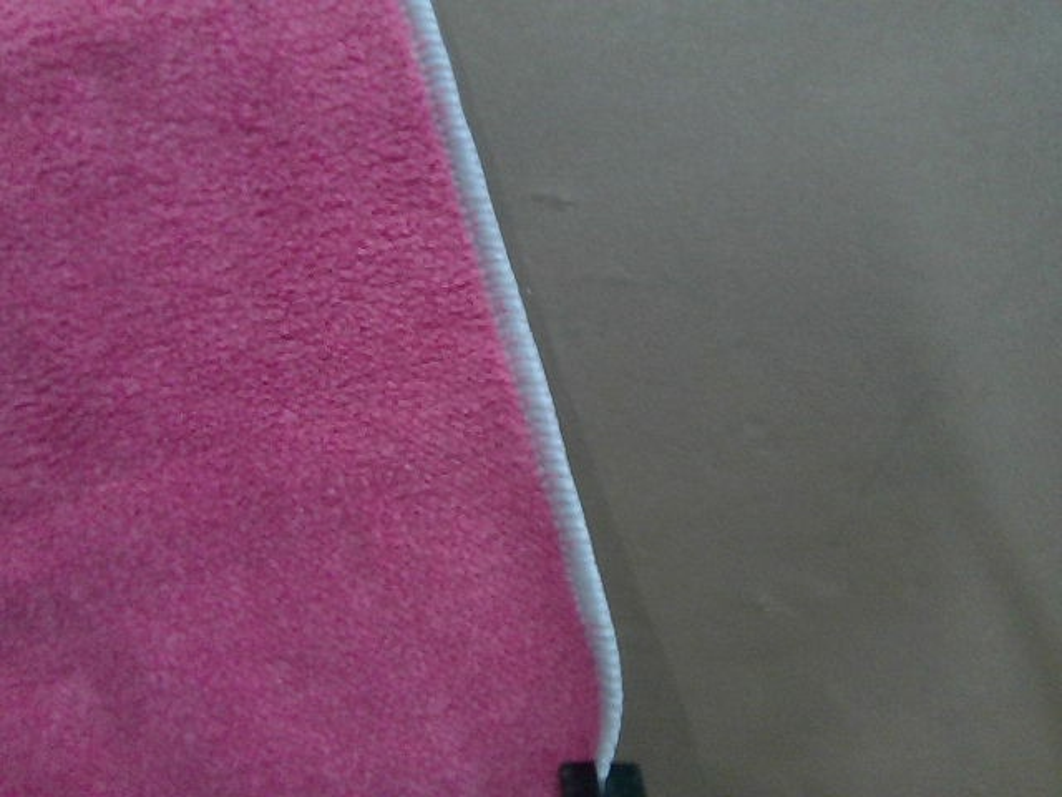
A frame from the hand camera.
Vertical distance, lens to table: 0.16 m
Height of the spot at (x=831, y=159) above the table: 0.00 m
